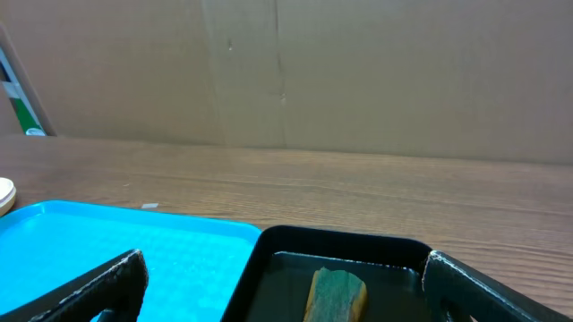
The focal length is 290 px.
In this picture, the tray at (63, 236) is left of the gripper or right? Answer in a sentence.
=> The lateral correction needed for the tray at (63, 236) is to the left.
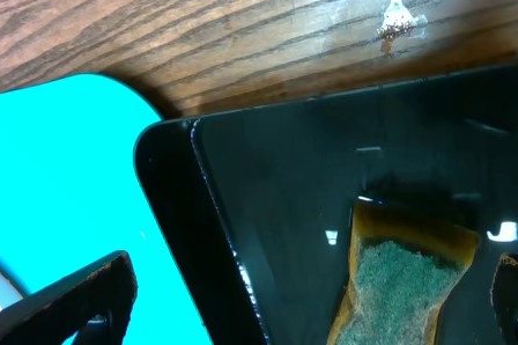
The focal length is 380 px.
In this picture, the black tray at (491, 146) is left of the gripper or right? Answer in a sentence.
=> The lateral correction needed for the black tray at (491, 146) is to the right.
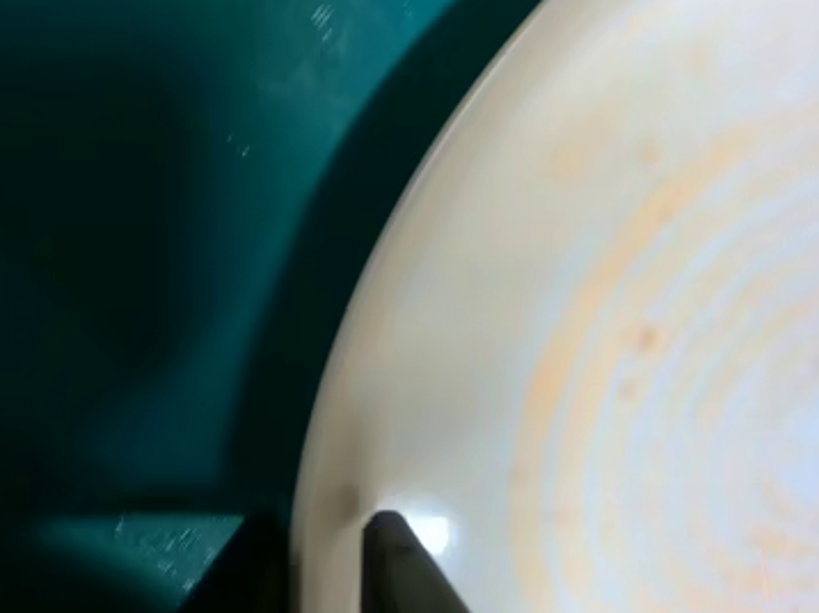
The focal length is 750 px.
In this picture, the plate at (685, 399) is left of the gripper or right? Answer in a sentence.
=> The lateral correction needed for the plate at (685, 399) is to the right.
